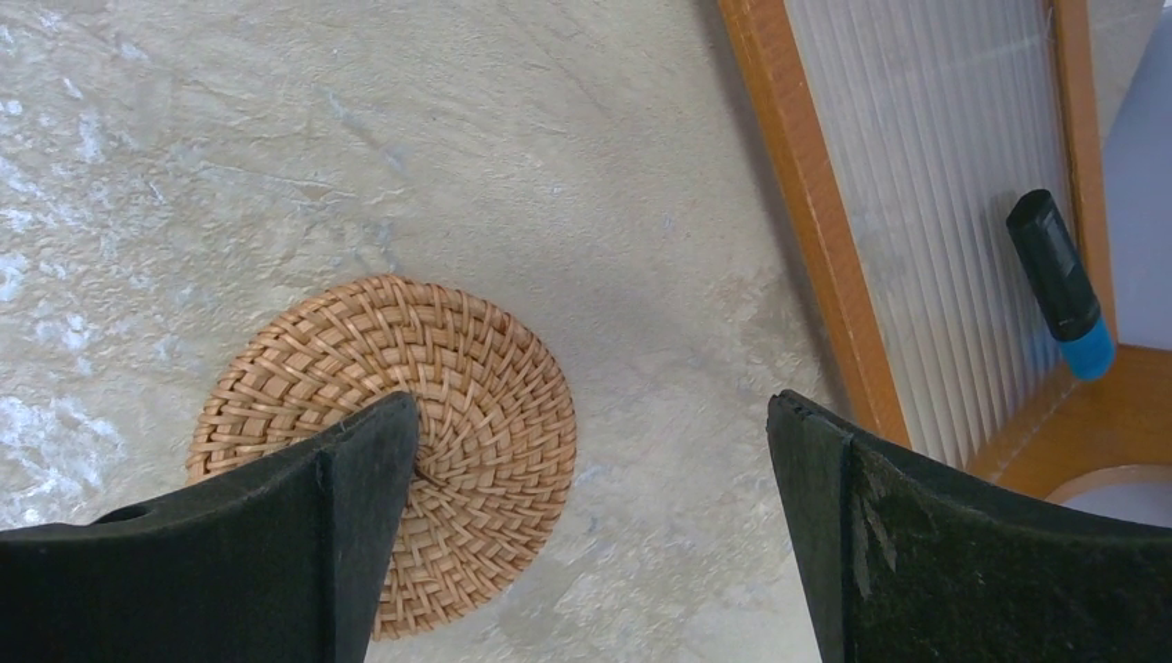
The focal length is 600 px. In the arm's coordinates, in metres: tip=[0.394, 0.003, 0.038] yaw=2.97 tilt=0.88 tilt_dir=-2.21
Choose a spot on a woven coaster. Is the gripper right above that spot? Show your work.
Woven coaster: pixel (393, 334)
Spot straight below the gripper: (551, 384)
Error right in the image ≈ -0.042 m
Error up in the image ≈ 0.016 m
Image right, in the arm's axes = (cos(yaw), sin(yaw)) = (cos(2.97), sin(2.97)) = (-0.985, 0.171)
Image up, in the arm's axes = (-sin(yaw), cos(yaw)) = (-0.171, -0.985)
Move = error right * image right + error up * image up = -0.042 * (-0.985, 0.171) + 0.016 * (-0.171, -0.985) = (0.039, -0.023) m
New position = tip + move = (0.394, 0.003) + (0.039, -0.023) = (0.433, -0.020) m
Distance to move = sqrt(0.039^2 + (-0.023)^2) = 0.045 m
Lined up (within 0.02 m)? 0.045 >= 0.02, so no
